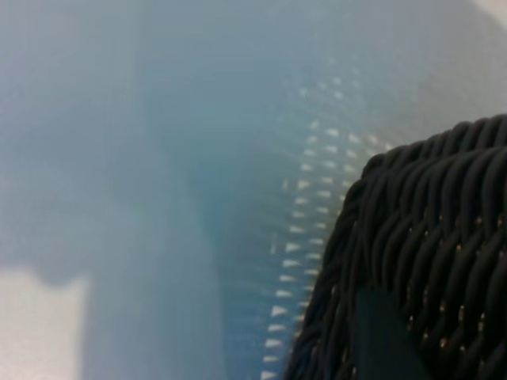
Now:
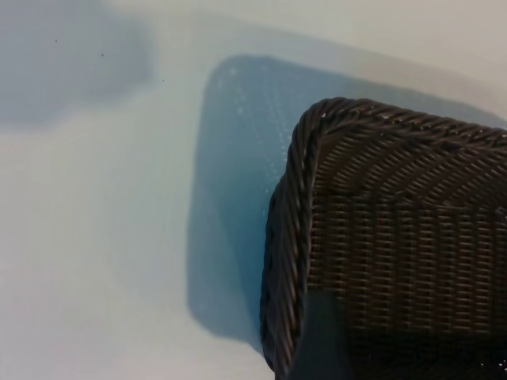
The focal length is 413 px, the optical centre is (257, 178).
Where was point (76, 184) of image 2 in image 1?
out of view
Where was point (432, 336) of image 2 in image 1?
out of view
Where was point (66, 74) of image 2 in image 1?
out of view
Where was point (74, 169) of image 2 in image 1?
out of view
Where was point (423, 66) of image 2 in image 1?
out of view
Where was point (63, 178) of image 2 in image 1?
out of view
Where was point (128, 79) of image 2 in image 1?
out of view
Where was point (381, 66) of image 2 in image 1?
out of view
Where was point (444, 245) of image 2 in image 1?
out of view
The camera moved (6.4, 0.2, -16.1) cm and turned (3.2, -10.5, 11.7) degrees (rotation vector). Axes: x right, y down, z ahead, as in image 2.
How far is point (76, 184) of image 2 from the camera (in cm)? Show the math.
Match in image 1: out of view, so can't triangulate
Depth ≈ 25.7 cm
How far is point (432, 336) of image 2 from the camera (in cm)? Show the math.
Match in image 1: out of view, so can't triangulate
Depth ≈ 32.1 cm
